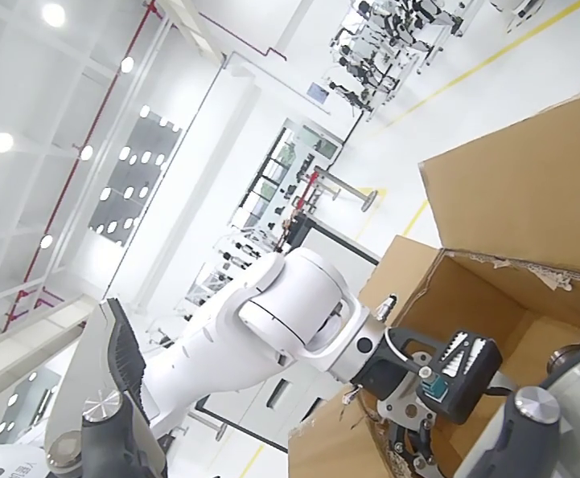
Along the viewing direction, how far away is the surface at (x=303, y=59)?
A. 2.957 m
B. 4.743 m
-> B
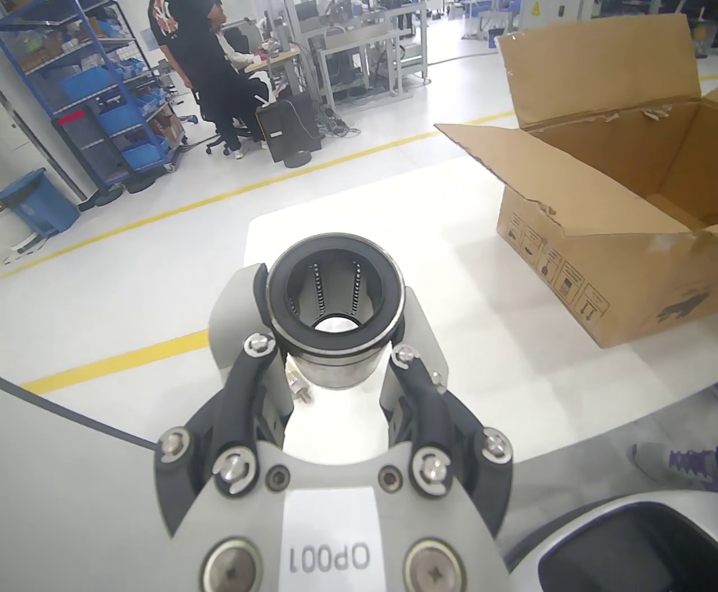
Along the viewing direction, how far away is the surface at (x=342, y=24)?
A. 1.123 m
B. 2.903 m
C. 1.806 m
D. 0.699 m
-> B
